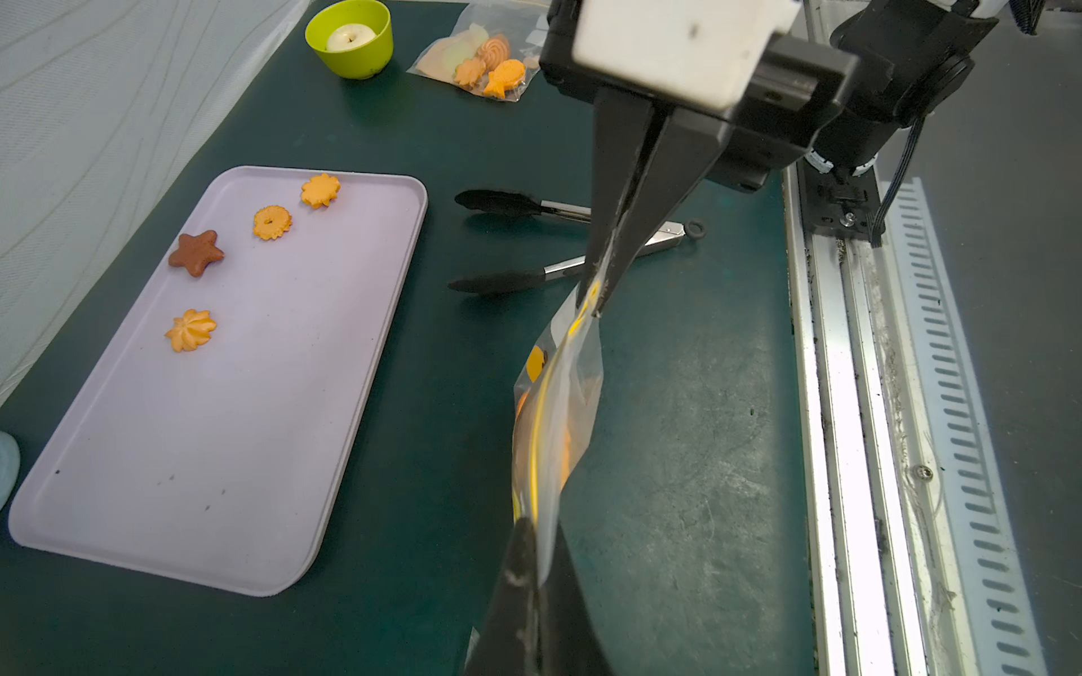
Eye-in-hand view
At what distance from the camera does the bag at (486, 59) appear? Answer: ~19.6 inches.
What's the camera depth reading for the tray at (186, 475)? Answer: ~12.5 inches.
How long is the tray at (186, 475) please? Answer: ~15.4 inches.
